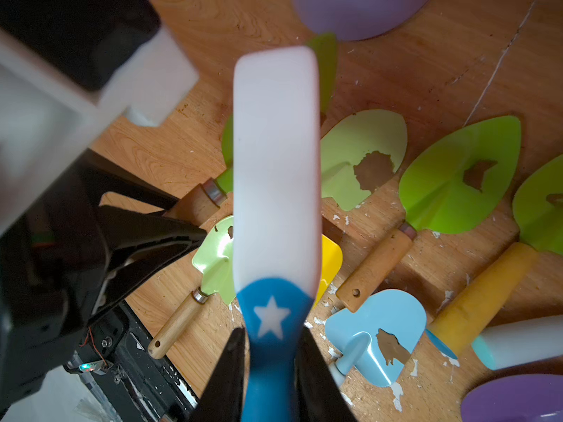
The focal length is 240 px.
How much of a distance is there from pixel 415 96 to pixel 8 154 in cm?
28.3

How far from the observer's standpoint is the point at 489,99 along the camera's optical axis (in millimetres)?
217

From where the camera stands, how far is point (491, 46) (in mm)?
217

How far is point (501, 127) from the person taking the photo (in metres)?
0.20

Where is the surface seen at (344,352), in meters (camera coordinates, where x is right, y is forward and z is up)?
(0.062, 0.241, -0.131)

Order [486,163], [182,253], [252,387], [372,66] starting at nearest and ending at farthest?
[252,387]
[182,253]
[486,163]
[372,66]

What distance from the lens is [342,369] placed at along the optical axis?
0.23 m

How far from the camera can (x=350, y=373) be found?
244 millimetres

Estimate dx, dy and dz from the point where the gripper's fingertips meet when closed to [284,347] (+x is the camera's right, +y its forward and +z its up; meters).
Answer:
(0.004, -0.026, 0.011)

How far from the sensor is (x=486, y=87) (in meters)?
0.22

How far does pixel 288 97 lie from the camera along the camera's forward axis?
0.07 m

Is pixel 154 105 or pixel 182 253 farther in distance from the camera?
pixel 182 253

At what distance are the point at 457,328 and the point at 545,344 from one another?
2.34 inches

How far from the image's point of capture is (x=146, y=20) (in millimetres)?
65

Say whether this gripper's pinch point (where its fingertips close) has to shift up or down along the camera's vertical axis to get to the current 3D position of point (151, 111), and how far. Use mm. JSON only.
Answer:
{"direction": "up", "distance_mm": 81}

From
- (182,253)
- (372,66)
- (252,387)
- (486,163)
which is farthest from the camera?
(372,66)

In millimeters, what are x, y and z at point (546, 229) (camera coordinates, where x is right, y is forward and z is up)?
(213, 201, -14)

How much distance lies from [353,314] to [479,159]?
0.563 feet

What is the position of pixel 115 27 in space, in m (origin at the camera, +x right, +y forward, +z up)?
(-0.045, 0.061, 0.046)

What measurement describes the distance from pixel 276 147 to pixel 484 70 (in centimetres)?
25.4

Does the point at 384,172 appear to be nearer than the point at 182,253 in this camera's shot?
No

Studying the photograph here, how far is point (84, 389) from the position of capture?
0.35 m

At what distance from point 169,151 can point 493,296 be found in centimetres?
37.2

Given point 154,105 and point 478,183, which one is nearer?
point 154,105

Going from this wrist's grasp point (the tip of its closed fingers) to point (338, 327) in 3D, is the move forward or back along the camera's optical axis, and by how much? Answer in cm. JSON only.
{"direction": "forward", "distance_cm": 14.6}

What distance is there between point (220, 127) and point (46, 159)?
0.24 meters

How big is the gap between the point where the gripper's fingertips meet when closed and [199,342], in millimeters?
251
